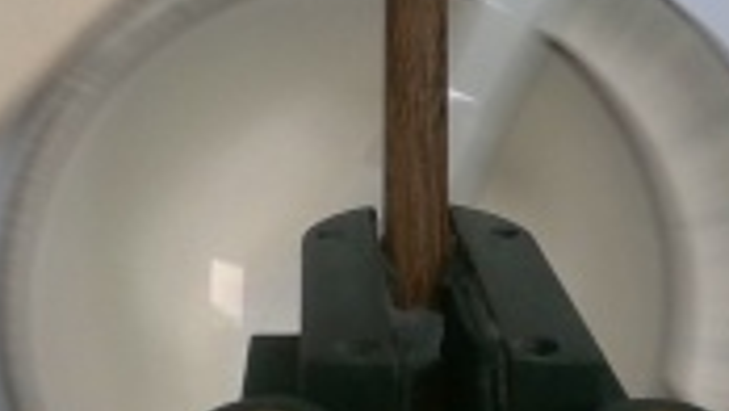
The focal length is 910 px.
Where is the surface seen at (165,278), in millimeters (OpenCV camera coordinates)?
(-42, 16, 191)

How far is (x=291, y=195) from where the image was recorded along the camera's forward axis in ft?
0.659

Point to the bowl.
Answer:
[224, 362]

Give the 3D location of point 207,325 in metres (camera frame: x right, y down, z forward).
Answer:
(-0.034, 0.026, 0.197)

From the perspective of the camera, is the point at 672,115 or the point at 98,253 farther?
the point at 672,115

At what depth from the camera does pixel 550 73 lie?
17.2 cm

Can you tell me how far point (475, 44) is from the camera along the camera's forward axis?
166mm

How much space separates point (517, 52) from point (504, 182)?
3.9 centimetres

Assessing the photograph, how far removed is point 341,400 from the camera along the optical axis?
7.9 cm

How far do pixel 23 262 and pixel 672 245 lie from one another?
0.479 ft

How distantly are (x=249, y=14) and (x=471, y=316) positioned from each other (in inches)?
4.34

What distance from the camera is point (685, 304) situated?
0.717ft

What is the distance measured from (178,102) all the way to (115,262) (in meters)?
0.034

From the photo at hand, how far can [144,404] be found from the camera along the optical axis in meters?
0.182

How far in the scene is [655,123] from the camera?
0.744 feet

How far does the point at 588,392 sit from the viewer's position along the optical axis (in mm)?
78

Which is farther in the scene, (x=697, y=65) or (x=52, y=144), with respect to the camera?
(x=697, y=65)
